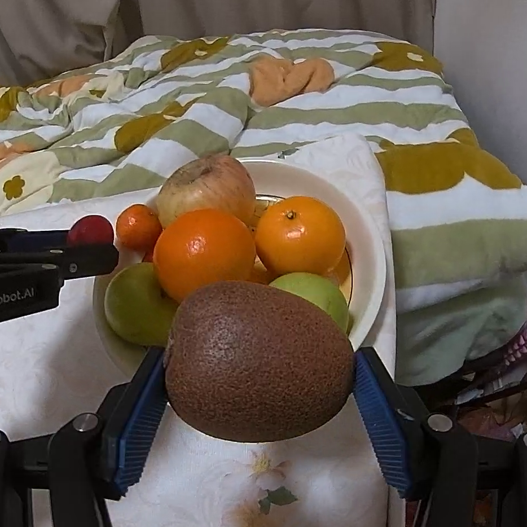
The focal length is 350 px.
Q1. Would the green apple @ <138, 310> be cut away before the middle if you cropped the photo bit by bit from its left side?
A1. Yes

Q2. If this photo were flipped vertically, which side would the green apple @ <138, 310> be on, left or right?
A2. Left

